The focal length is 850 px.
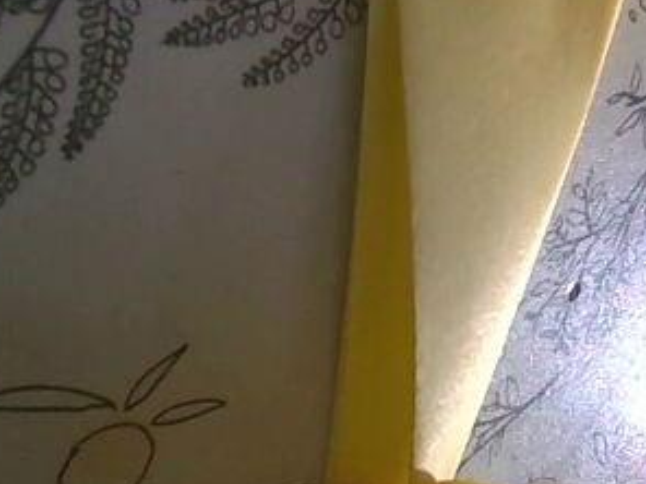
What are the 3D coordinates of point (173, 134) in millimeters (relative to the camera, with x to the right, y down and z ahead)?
(-12, -9, 71)

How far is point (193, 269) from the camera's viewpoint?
0.076 m

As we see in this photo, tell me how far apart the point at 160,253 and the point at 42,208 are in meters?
0.011

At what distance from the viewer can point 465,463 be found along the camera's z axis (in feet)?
0.348

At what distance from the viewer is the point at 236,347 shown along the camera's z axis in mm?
81

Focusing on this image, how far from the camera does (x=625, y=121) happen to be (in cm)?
10.7

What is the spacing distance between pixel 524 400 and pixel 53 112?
0.234 feet

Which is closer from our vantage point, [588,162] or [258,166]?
[258,166]

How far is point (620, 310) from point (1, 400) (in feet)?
0.274

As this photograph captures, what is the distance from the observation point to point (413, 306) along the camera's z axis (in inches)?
3.58

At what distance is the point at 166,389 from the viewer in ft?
0.254

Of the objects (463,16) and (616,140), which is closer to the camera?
(463,16)

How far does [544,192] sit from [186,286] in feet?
0.152

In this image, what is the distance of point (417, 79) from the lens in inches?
3.30

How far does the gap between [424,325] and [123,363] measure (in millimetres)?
34

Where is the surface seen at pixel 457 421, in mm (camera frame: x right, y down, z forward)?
(16, 21, 101)

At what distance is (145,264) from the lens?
73 mm

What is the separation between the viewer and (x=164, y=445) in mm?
79

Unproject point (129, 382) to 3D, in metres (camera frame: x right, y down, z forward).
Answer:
(-0.017, 0.012, 0.075)

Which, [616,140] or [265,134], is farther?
[616,140]
